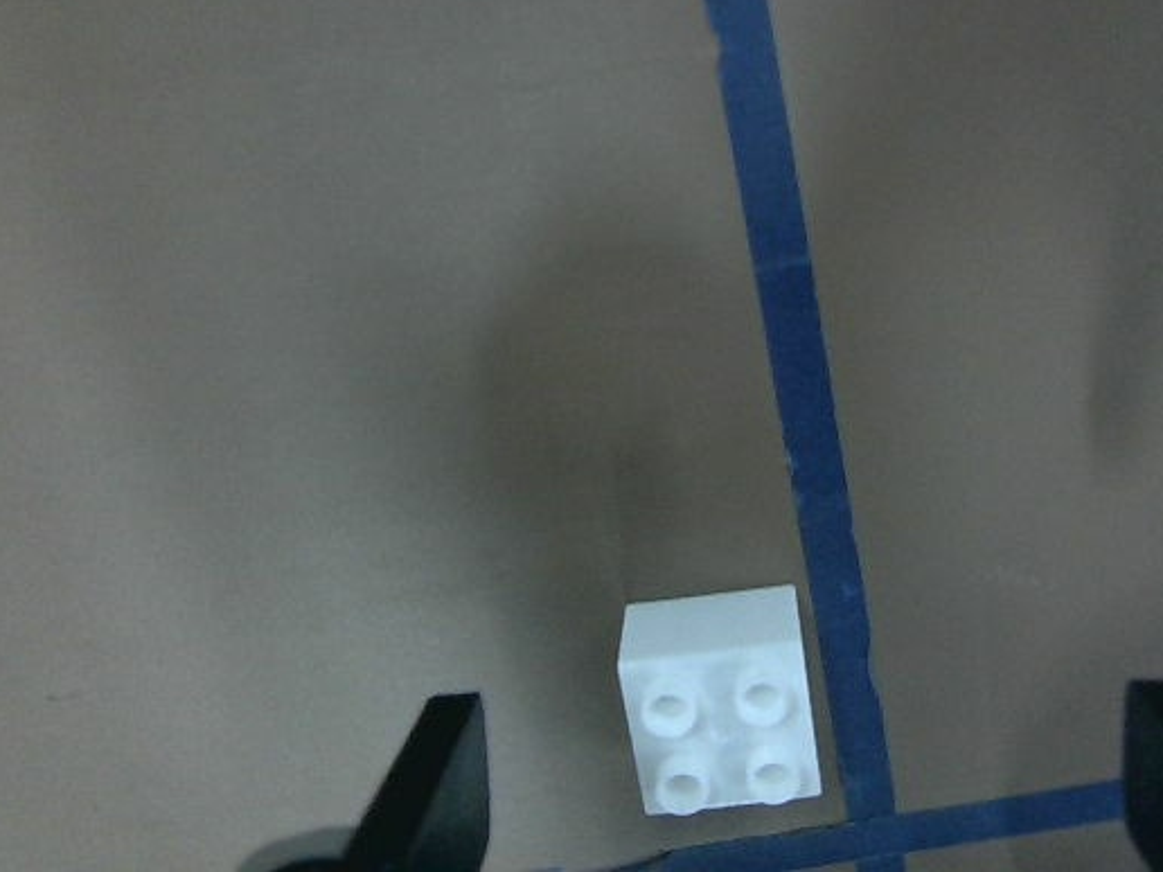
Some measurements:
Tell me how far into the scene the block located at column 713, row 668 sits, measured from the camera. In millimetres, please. I'd say 182 mm.
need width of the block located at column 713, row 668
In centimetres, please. I'd put it at 3.1 cm.
